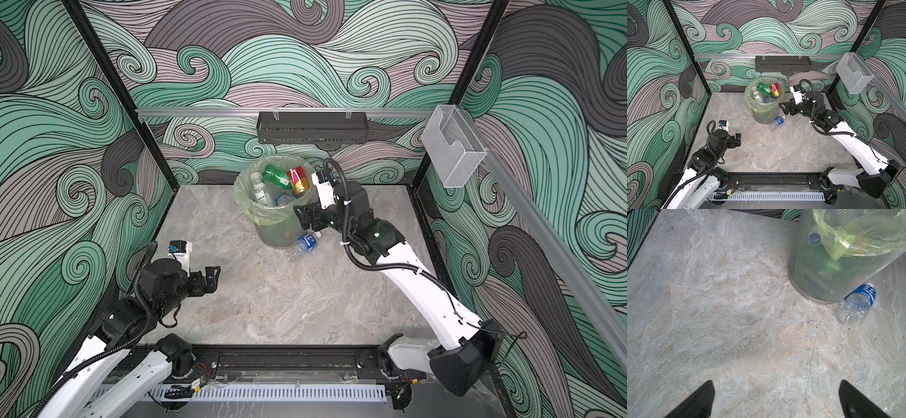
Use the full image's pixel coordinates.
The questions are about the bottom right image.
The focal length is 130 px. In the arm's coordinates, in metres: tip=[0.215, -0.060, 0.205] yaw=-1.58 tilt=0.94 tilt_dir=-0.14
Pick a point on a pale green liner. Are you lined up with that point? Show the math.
Pale green liner: pixel (860, 230)
Where the gripper would land if lowered straight down: (758, 382)
Gap right in the image ≈ 0.121 m
Gap up in the image ≈ 0.178 m
Image right, in the arm's axes = (cos(yaw), sin(yaw)) = (cos(-1.58), sin(-1.58)) = (-0.009, -1.000)
Image up, in the arm's axes = (-sin(yaw), cos(yaw)) = (1.000, -0.009)
Move = gap right * image right + gap up * image up = 0.121 * (-0.009, -1.000) + 0.178 * (1.000, -0.009) = (0.177, -0.123) m
Target = tip + move = (0.215, -0.060) + (0.177, -0.123) = (0.392, -0.183) m
Length of the move = sqrt(0.177^2 + (-0.123)^2) = 0.216 m
Lined up (within 0.02 m)? 0.216 >= 0.02, so no
